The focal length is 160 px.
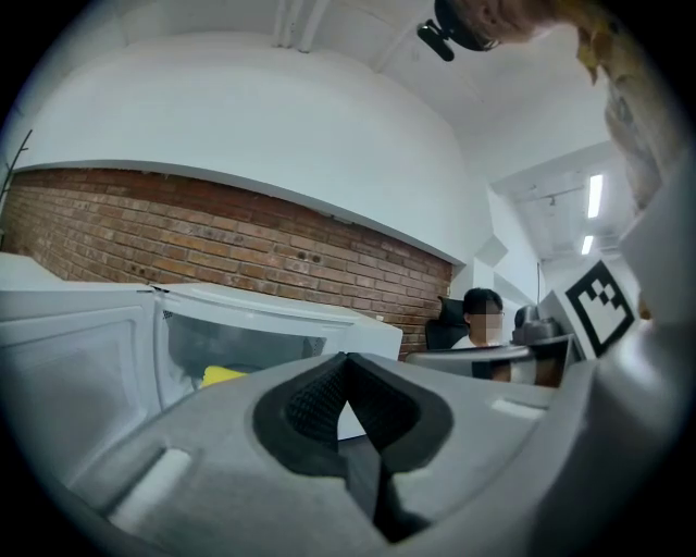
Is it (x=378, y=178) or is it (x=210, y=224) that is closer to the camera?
(x=210, y=224)

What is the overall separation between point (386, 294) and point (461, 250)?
27.95 inches

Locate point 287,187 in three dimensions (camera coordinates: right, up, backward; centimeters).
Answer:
(-24.3, 35.9, -59.1)

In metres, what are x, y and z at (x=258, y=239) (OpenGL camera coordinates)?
(-0.393, 0.162, -0.657)

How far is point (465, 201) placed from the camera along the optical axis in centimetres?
116.1

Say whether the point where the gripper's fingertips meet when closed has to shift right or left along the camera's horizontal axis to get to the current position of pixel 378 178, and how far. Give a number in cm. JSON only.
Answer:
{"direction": "right", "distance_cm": 15.5}

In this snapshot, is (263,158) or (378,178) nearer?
(263,158)

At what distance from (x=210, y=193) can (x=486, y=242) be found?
171.0cm

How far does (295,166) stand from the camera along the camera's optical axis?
0.602 metres

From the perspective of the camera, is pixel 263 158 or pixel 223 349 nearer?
pixel 223 349

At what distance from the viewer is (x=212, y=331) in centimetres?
39.6

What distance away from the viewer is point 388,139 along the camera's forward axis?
82.8cm

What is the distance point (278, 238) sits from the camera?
27.37 inches

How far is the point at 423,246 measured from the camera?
0.941 m

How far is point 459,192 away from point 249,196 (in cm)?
150.3

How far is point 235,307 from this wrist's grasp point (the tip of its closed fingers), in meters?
0.208

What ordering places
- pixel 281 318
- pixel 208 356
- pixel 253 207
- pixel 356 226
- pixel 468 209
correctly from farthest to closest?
pixel 468 209 → pixel 356 226 → pixel 253 207 → pixel 208 356 → pixel 281 318

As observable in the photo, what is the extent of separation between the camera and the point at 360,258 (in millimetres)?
864

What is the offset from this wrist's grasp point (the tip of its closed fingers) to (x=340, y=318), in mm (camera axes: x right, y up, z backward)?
(-21, -23, -185)

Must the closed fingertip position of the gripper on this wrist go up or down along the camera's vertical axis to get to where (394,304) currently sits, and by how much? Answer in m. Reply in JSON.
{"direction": "down", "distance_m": 0.110}

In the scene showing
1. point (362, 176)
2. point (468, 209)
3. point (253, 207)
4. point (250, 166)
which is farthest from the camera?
point (468, 209)

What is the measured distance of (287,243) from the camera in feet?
2.332

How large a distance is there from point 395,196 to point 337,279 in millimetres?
542

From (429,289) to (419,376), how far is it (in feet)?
3.763

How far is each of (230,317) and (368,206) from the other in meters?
0.716

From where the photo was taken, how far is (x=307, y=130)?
0.621 metres

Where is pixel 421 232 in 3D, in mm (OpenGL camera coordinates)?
(427, 259, -887)
